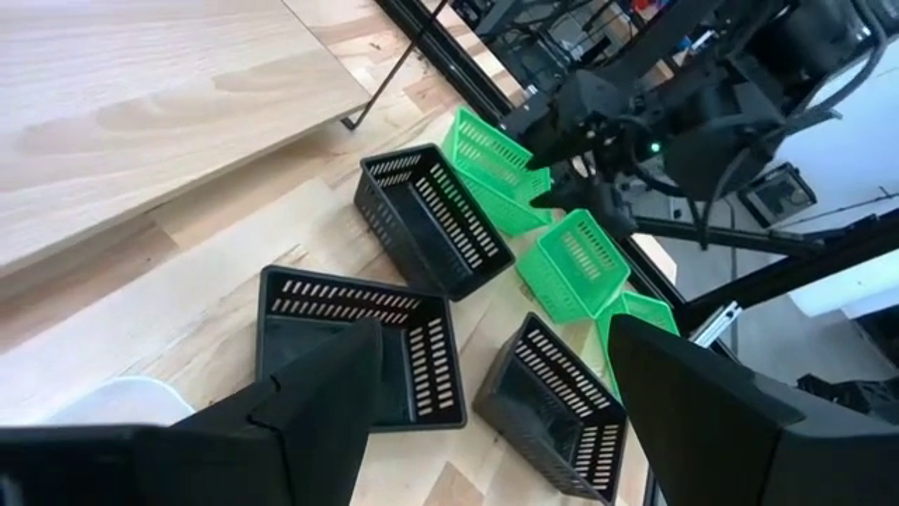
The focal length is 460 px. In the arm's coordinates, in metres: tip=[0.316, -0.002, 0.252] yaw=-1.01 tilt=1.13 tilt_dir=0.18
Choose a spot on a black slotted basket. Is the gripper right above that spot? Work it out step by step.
Black slotted basket: pixel (544, 401)
Going straight down, the gripper lands at: (207, 494)
Gap right in the image ~ 0.302 m
Gap up in the image ~ 0.120 m
Image right, in the arm's axes = (cos(yaw), sin(yaw)) = (cos(-1.01), sin(-1.01)) = (0.532, -0.847)
Image up, in the arm's axes = (-sin(yaw), cos(yaw)) = (0.847, 0.532)
Move = gap right * image right + gap up * image up = 0.302 * (0.532, -0.847) + 0.120 * (0.847, 0.532) = (0.262, -0.192) m
Goal = tip + move = (0.316, -0.002) + (0.262, -0.192) = (0.578, -0.194) m
Distance to move = sqrt(0.262**2 + (-0.192)**2) = 0.325 m
Lined up (within 0.02 m)? 0.325 >= 0.02, so no
